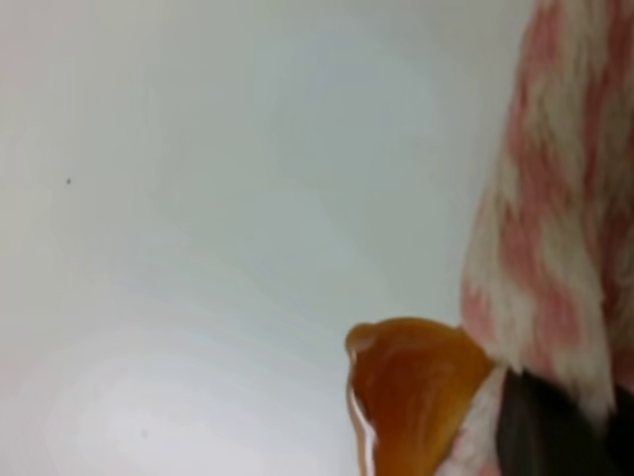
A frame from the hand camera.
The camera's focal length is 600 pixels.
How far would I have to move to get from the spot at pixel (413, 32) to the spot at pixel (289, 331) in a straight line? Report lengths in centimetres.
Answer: Approximately 7.5 centimetres.
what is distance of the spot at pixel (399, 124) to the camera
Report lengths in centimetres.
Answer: The spot at pixel (399, 124) sits about 12.9 centimetres away.
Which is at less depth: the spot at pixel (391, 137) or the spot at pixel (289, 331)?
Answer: It looks like the spot at pixel (391, 137) is nearer.
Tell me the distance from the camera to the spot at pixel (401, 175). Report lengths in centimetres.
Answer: Roughly 13.1 centimetres from the viewpoint.
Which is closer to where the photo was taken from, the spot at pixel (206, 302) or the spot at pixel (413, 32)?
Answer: The spot at pixel (413, 32), I think.
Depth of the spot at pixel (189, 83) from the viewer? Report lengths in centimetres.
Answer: Maybe 14.3 centimetres.
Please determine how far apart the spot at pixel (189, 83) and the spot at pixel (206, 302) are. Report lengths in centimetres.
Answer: approx 5.5 centimetres
